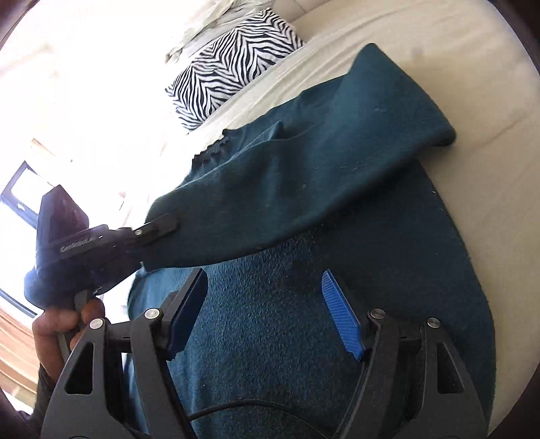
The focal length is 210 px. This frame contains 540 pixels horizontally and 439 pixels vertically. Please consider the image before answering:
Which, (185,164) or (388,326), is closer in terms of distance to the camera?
(388,326)

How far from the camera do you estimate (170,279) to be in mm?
271

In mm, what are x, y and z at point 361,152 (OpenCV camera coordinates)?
(77, -49, 143)

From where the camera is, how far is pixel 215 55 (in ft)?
2.162

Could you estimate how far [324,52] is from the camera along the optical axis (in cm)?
36.0

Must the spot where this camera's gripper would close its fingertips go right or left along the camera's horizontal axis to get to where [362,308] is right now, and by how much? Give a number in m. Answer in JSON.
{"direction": "right", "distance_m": 0.042}

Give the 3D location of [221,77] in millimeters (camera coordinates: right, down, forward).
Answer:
(-167, -552, 692)

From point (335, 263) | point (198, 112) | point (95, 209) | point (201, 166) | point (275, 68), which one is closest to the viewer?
point (335, 263)

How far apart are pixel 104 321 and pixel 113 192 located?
9.999ft

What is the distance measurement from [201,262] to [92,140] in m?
2.847

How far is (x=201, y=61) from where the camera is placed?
692 mm

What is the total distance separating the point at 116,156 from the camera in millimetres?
2115

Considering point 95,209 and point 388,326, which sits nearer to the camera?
point 388,326

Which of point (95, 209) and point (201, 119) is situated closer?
point (201, 119)

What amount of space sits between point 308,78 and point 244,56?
1.448 feet

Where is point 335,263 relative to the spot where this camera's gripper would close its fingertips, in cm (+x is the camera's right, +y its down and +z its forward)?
(4.9, -0.3, 0.6)

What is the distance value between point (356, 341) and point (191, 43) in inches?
44.77

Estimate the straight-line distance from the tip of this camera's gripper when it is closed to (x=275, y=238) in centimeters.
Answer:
3.4

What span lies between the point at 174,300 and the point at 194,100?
928mm

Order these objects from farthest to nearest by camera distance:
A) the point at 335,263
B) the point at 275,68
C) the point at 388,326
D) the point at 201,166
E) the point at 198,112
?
the point at 198,112 > the point at 275,68 > the point at 201,166 > the point at 335,263 > the point at 388,326

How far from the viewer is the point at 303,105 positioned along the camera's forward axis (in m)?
0.267

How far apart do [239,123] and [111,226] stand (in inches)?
104.24

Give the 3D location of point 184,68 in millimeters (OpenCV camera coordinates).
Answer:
(-412, -775, 834)

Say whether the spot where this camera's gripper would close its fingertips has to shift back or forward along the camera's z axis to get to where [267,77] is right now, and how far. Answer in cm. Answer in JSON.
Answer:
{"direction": "forward", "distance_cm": 42.9}

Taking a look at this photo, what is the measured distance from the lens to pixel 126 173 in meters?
2.303

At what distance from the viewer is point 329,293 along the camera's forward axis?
0.335 ft

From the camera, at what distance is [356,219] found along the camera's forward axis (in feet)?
0.471
